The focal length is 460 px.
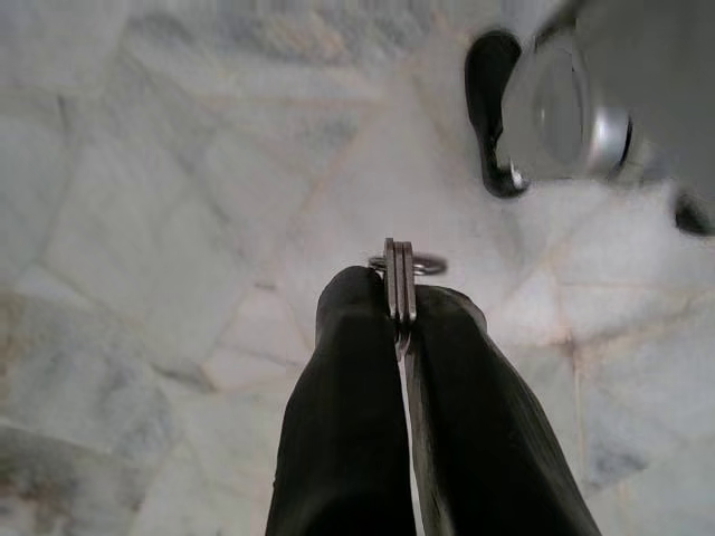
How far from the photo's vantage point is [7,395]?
34.93 inches

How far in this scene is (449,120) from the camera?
1.901 ft

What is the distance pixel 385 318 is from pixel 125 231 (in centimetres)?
74.7

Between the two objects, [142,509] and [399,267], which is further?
[142,509]

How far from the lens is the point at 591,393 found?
0.680m

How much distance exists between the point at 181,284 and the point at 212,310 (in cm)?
6.5

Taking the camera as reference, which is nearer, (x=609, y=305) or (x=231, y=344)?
(x=609, y=305)

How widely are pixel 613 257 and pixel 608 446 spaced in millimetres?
312

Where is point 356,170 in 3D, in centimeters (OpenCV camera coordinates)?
(-0.7, -12.8, 61.7)

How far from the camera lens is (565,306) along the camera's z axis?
0.640 metres

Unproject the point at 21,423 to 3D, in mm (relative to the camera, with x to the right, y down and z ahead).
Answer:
(-676, 317, 898)

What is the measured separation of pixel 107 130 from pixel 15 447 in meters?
0.708

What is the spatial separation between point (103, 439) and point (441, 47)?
0.910m

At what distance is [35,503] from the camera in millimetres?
957

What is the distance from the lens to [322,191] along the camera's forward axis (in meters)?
0.634

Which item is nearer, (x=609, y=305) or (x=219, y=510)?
(x=609, y=305)

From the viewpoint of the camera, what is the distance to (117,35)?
609mm

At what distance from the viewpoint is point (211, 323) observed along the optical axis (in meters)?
0.744

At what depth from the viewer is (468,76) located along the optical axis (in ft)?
1.822

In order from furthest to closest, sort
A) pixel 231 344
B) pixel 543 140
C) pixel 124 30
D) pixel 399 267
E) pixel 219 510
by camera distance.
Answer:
1. pixel 219 510
2. pixel 231 344
3. pixel 124 30
4. pixel 543 140
5. pixel 399 267

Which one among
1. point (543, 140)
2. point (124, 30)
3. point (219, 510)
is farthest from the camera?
point (219, 510)

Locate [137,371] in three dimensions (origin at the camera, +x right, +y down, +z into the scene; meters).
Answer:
(-0.403, 0.192, 0.814)

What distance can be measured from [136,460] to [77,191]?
0.523 m
